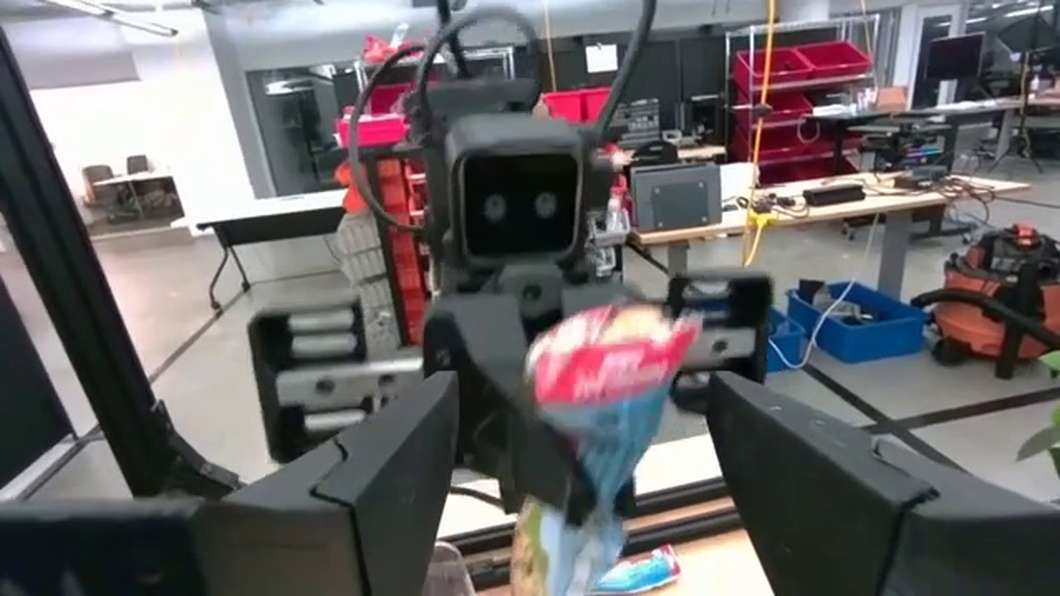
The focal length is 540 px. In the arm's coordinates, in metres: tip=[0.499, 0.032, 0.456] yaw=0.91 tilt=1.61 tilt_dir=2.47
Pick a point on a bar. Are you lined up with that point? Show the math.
Bar: at (605, 373)
Spot straight below the gripper: (583, 391)
Error right in the image ≈ 0.005 m
Error up in the image ≈ -0.003 m
Image right, in the arm's axes = (cos(yaw), sin(yaw)) = (cos(0.91), sin(0.91)) = (0.614, 0.790)
Image up, in the arm's axes = (-sin(yaw), cos(yaw)) = (-0.790, 0.614)
Move = error right × image right + error up × image up = 0.005 × (0.614, 0.790) + (-0.003) × (-0.790, 0.614) = (0.005, 0.002) m
Target = tip + move = (0.499, 0.032) + (0.005, 0.002) = (0.504, 0.034) m
Distance to move = √(0.005² + 0.002²) = 0.005 m
Lined up (within 0.02 m)? 0.005 < 0.02, so yes
